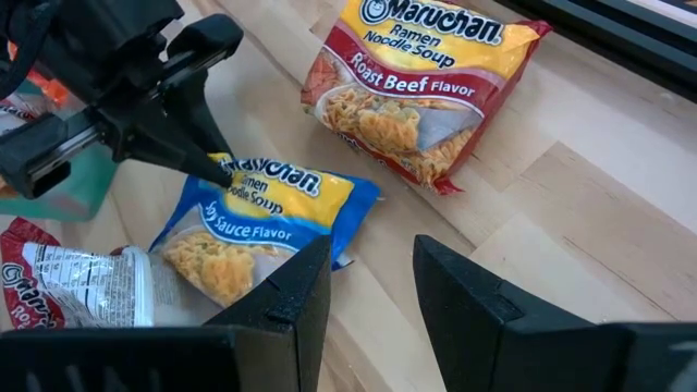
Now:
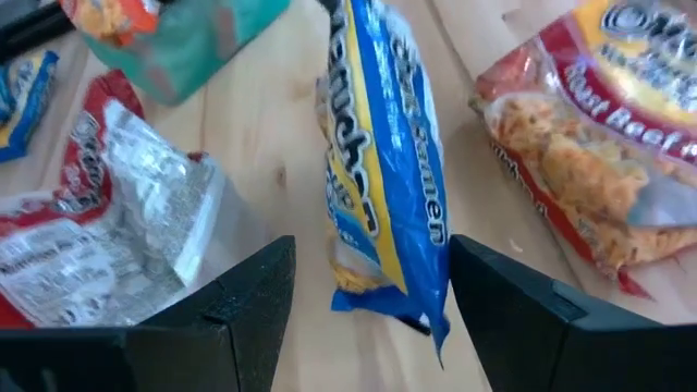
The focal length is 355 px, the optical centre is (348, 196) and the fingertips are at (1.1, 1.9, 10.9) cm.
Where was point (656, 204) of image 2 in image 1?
[429, 130]
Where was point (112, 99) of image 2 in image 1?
[24, 243]
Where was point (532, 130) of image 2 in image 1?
[346, 114]
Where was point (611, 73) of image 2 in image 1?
[377, 52]
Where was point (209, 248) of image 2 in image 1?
[157, 312]
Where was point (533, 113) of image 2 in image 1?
[342, 102]
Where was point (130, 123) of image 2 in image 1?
[46, 253]
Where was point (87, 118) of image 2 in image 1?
[10, 266]
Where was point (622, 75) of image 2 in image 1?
[384, 50]
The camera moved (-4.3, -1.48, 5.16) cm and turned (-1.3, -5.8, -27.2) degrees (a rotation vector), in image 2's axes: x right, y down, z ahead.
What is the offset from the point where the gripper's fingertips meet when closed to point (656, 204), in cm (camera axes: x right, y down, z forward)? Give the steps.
In image 1: (429, 130)
Lens distortion: small
With the camera's turn undone = (429, 130) rotated by (1.3, 5.8, 27.2) degrees = (491, 174)
Shift in x = 491 - 656 = -165 px
Pixels from centre = 491 - 348 = 143 px
Depth = (focal length * move right - pixels from centre * move ahead) / shift = (355 * (-4.3) - 143 * 5.16) / (-165) = (-1526.5 - 737.88) / (-165) = -2264.38 / (-165) = 13.7 cm
Right of the camera = (x - centre x) * depth / focal length = (656 - 348) * 13.7 / 355 = 11.9 cm
Down from the camera = (y - centre y) * depth / focal length = (204 - 196) * 13.7 / 355 = 0.3 cm
Offset = (right, down, depth) - fingertips = (11.9, 0.3, 13.7) - (1.1, 1.9, 10.9) = (10.8, -1.6, 2.8) cm
Between the fingers? no
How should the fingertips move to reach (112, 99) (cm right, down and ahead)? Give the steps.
In image 1: (24, 243)
Lens distortion: small, but the shift is too small to rely on once the turn is undone
Estimated depth ≈ 15.2 cm
Right of the camera = (x - centre x) * depth / focal length = (112 - 348) * 15.2 / 355 = -10.1 cm
Down from the camera = (y - centre y) * depth / focal length = (99 - 196) * 15.2 / 355 = -4.2 cm
Offset = (right, down, depth) - fingertips = (-10.1, -4.2, 15.2) - (1.1, 1.9, 10.9) = (-11.2, -6.1, 4.3) cm
Between the fingers? no
